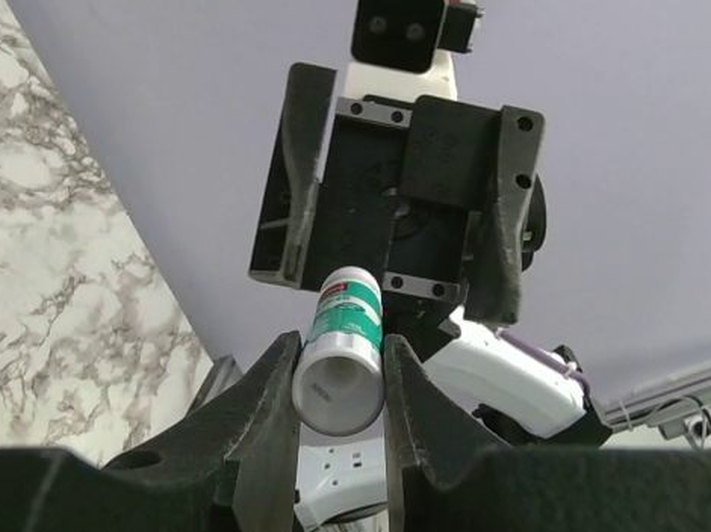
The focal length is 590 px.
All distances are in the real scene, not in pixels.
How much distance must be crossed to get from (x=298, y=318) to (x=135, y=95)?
0.366 meters

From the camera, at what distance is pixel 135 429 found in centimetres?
62.3

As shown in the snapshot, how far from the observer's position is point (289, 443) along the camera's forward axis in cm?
12.1

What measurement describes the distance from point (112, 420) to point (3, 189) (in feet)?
0.815

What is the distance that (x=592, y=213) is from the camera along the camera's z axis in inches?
30.55

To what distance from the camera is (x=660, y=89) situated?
712 mm

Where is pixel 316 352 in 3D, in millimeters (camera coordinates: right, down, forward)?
(-8, 18, 120)

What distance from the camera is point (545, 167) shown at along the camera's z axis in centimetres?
75.6

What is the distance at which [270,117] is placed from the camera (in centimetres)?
75.8

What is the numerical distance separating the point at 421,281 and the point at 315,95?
9.8 cm

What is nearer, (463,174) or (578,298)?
(463,174)

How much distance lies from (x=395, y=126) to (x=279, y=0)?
50.4 centimetres

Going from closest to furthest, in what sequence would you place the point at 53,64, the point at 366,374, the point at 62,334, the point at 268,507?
the point at 268,507
the point at 366,374
the point at 62,334
the point at 53,64

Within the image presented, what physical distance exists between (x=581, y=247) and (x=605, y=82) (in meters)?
0.214

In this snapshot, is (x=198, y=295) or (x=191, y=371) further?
(x=198, y=295)

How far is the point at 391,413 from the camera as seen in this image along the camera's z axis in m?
0.097

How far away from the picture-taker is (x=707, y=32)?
683 mm

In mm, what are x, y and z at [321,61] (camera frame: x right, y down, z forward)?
(-41, -251, 730)

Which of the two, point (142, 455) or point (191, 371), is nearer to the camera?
point (142, 455)

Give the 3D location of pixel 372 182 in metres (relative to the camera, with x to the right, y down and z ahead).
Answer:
(0.008, -0.040, 0.284)

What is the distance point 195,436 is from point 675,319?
0.883 metres

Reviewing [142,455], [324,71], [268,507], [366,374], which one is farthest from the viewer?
[324,71]

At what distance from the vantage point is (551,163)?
2.475 feet
